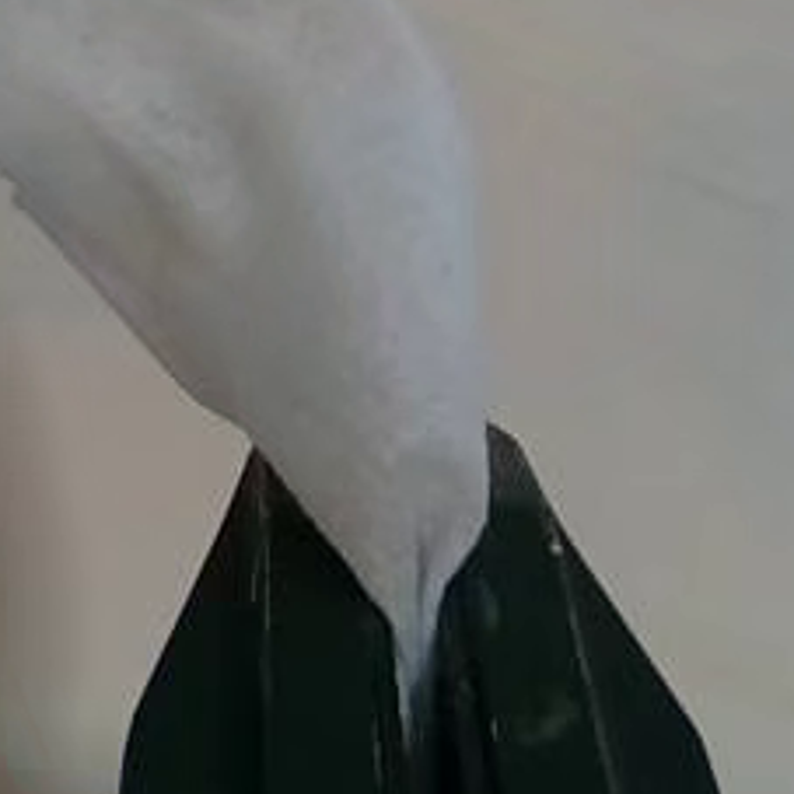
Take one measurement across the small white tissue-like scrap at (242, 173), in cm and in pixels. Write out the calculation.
Physical span ≈ 2.5 cm
Endpoints: (94, 285), (422, 39)
Span in the image = √((422 - 94)² + (285 - 39)²) = 410 px
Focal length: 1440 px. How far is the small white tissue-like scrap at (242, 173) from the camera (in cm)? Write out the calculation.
Distance = focal length · physical span / span in the image = 1440 · 2.5 / 410 = 8.8 cm
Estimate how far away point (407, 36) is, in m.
0.082
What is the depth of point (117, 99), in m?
0.086
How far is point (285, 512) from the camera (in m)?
0.081
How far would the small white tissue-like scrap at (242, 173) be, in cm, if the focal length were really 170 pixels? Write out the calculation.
Distance = focal length · physical span / span in the image = 170 · 2.5 / 410 = 1.0 cm
